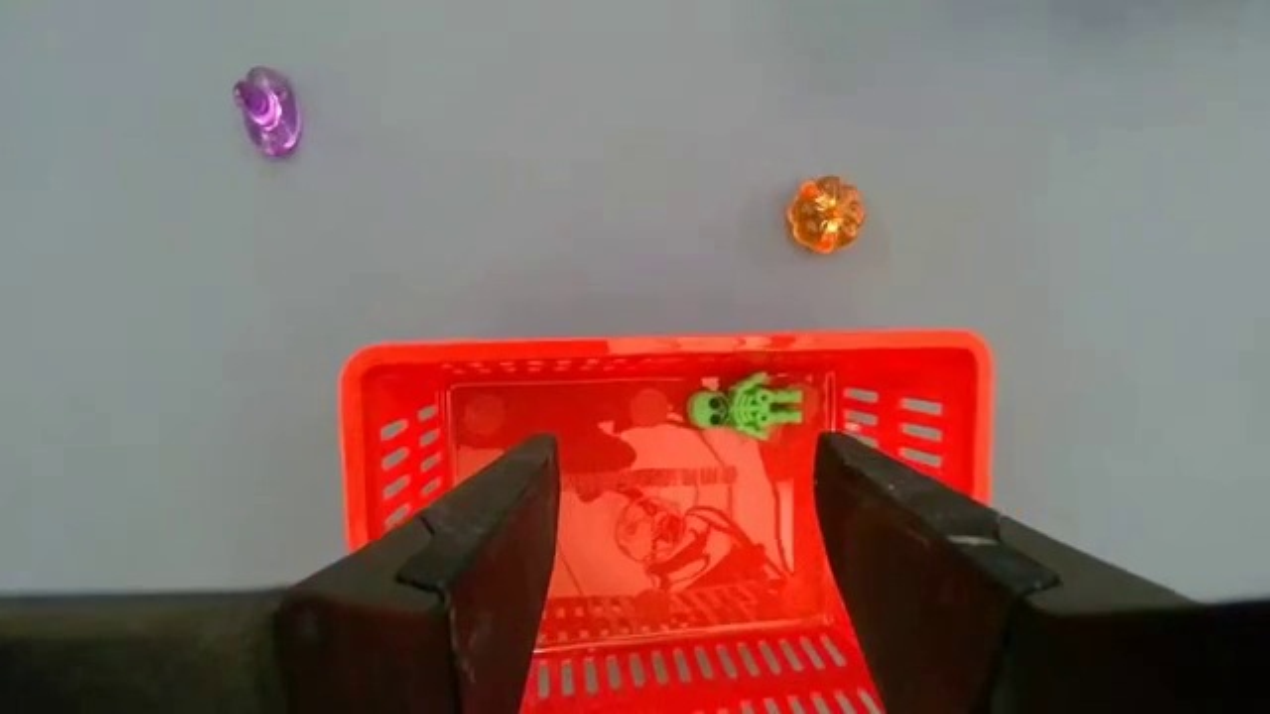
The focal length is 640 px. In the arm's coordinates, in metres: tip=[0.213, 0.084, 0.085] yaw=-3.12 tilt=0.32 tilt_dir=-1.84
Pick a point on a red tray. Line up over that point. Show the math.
Red tray: at (665, 486)
Where the gripper would land: (640, 398)
Error right in the picture ≈ 0.008 m
Error up in the picture ≈ -0.028 m
Picture right, in the arm's axes = (cos(yaw), sin(yaw)) = (cos(-3.12), sin(-3.12)) = (-1.000, -0.022)
Picture up, in the arm's axes = (-sin(yaw), cos(yaw)) = (0.022, -1.000)
Move = error right · picture right + error up · picture up = 0.008 · (-1.000, -0.022) + (-0.028) · (0.022, -1.000) = (-0.009, 0.028) m
Target = tip + move = (0.213, 0.084) + (-0.009, 0.028) = (0.204, 0.112) m
Length of the move = √((-0.009)² + 0.028²) = 0.029 m
Lined up before moving (within 0.02 m)? 0.029 ≥ 0.02, so no
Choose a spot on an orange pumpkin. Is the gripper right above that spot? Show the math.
Orange pumpkin: at (828, 211)
Where the gripper would land: (640, 398)
Error right in the picture ≈ 0.059 m
Error up in the picture ≈ 0.059 m
Picture right, in the arm's axes = (cos(yaw), sin(yaw)) = (cos(-3.12), sin(-3.12)) = (-1.000, -0.022)
Picture up, in the arm's axes = (-sin(yaw), cos(yaw)) = (0.022, -1.000)
Move = error right · picture right + error up · picture up = 0.059 · (-1.000, -0.022) + 0.059 · (0.022, -1.000) = (-0.058, -0.060) m
Target = tip + move = (0.213, 0.084) + (-0.058, -0.060) = (0.155, 0.024) m
Length of the move = √((-0.058)² + (-0.060)²) = 0.083 m
Lined up (within 0.02 m)? 0.083 ≥ 0.02, so no
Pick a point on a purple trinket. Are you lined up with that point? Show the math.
Purple trinket: at (266, 114)
Where the gripper would land: (640, 398)
Error right in the picture ≈ -0.105 m
Error up in the picture ≈ 0.082 m
Picture right, in the arm's axes = (cos(yaw), sin(yaw)) = (cos(-3.12), sin(-3.12)) = (-1.000, -0.022)
Picture up, in the arm's axes = (-sin(yaw), cos(yaw)) = (0.022, -1.000)
Move = error right · picture right + error up · picture up = -0.105 · (-1.000, -0.022) + 0.082 · (0.022, -1.000) = (0.107, -0.080) m
Target = tip + move = (0.213, 0.084) + (0.107, -0.080) = (0.320, 0.004) m
Length of the move = √(0.107² + (-0.080)²) = 0.134 m
Lined up (within 0.02 m)? 0.134 ≥ 0.02, so no
